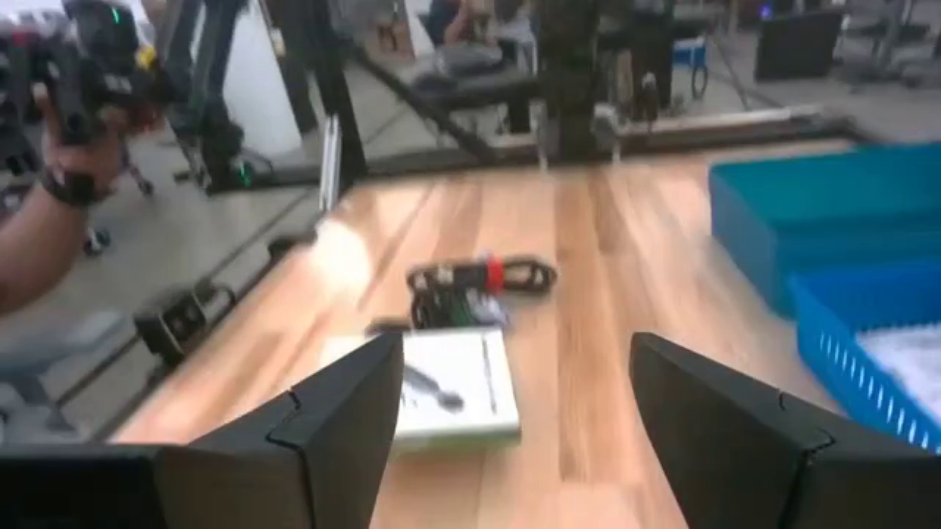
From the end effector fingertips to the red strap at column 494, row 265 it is 12 inches.
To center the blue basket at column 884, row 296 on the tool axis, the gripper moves 11 inches to the right and 3 inches down.
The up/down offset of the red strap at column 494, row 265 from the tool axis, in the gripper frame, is 3 inches down.
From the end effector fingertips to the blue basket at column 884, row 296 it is 14 inches.
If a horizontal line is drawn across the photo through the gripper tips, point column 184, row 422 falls below it.
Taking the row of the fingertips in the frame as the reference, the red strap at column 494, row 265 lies above it.
